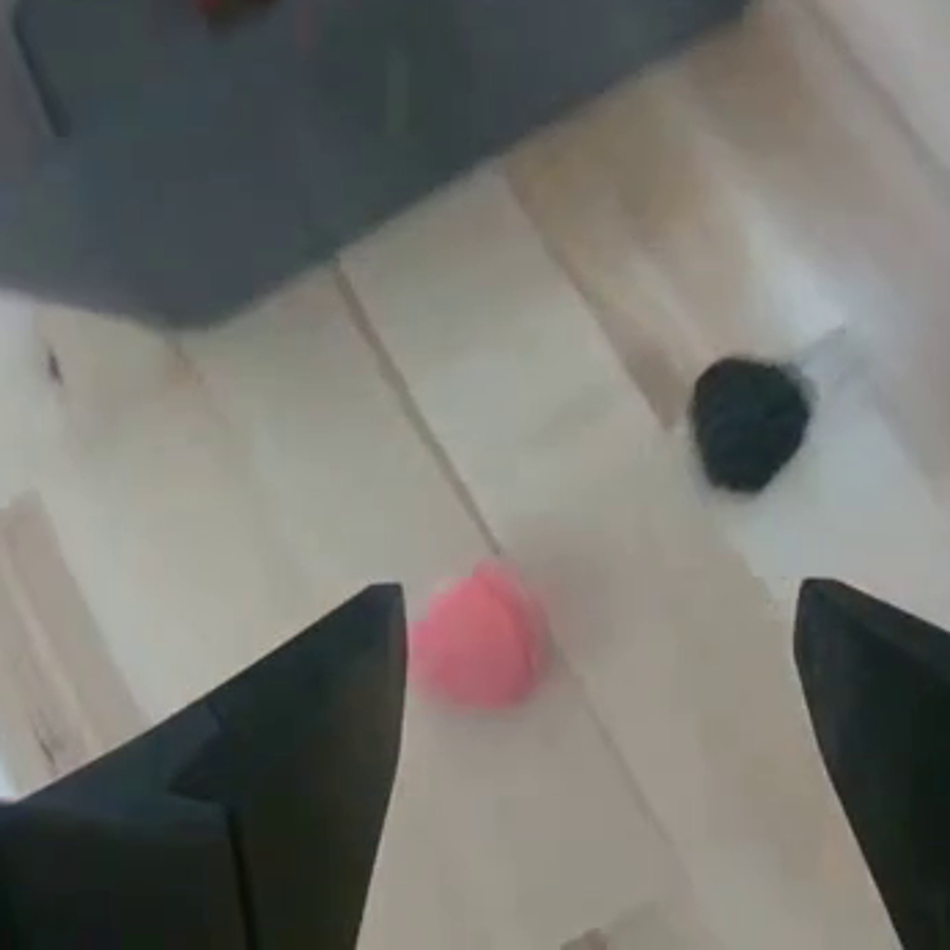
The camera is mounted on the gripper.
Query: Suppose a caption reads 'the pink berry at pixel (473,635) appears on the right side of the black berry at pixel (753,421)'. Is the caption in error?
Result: yes
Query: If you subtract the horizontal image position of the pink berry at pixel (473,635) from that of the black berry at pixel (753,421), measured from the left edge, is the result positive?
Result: yes
